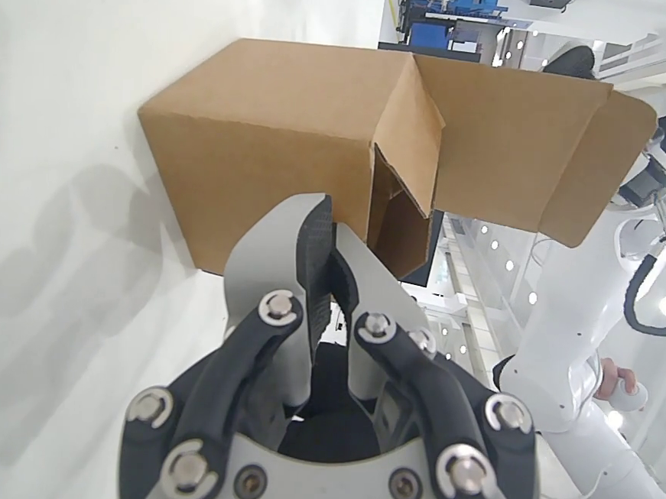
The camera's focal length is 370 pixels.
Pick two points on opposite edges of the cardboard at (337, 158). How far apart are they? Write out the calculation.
Real span ≈ 18.7 cm
Opposite edges: (154, 155), (632, 163)
Apparent span = √((632 − 154)² + (163 − 155)²) = 478 px
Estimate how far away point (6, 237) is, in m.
0.08
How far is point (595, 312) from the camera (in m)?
0.35
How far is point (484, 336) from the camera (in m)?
5.85
